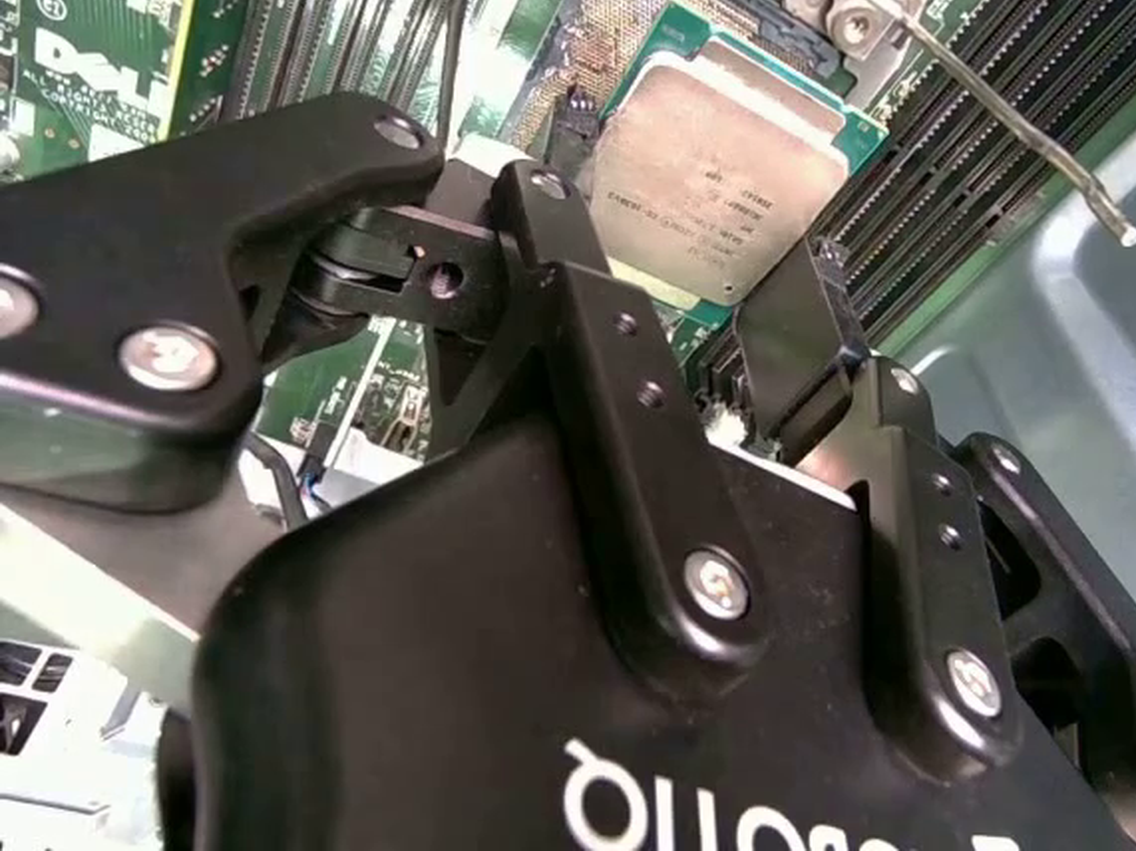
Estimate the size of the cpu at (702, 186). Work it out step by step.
True span ≈ 4.7 cm
Opposite edges: (647, 274), (781, 62)
Apparent span = √((781 − 647)² + (274 − 62)²) = 251 px
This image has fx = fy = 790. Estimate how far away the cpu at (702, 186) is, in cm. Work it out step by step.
Distance = focal length × true span ÷ apparent span = 790 × 4.7 ÷ 251 = 14.8 cm
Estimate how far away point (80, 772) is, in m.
0.207
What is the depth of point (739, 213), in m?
0.151
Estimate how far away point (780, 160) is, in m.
0.143
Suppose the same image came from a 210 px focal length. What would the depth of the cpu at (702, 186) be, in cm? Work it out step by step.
Distance = focal length × true span ÷ apparent span = 210 × 4.7 ÷ 251 = 3.9 cm
